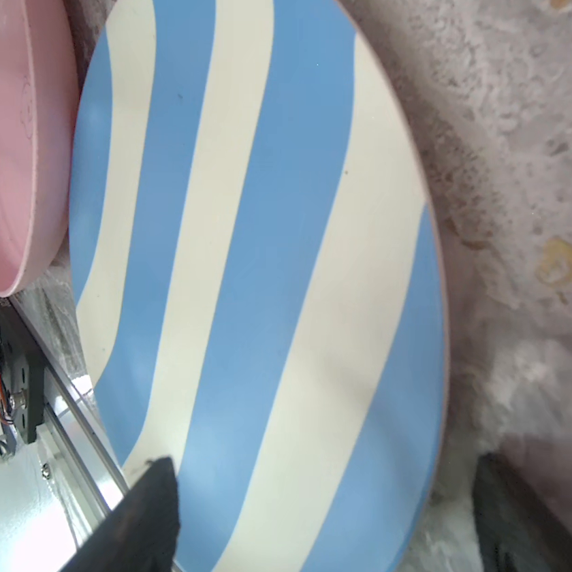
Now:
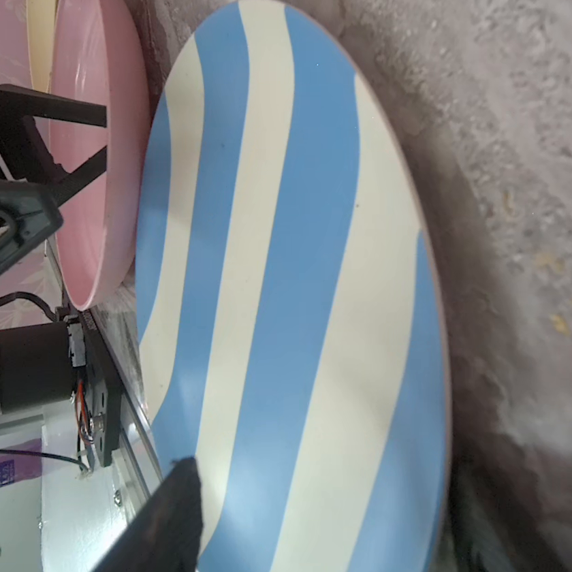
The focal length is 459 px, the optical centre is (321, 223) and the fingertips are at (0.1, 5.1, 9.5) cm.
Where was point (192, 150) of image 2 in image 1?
[140, 102]
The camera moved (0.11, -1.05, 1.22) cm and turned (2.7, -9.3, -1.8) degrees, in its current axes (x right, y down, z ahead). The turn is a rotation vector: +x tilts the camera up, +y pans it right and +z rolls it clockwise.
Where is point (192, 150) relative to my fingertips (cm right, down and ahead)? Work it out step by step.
Same point in image 1: (140, 102)
Lens distortion: small, but non-square pixels can throw off triangulation
Estimated depth ≈ 19.3 cm
Right of the camera ≈ -5.4 cm
Down from the camera ≈ -2.8 cm
Offset = (right, down, depth) − fingertips = (-5.4, -2.8, 19.3) − (0.1, 5.1, 9.5) = (-5.5, -7.9, 9.8) cm
Between the fingers? no
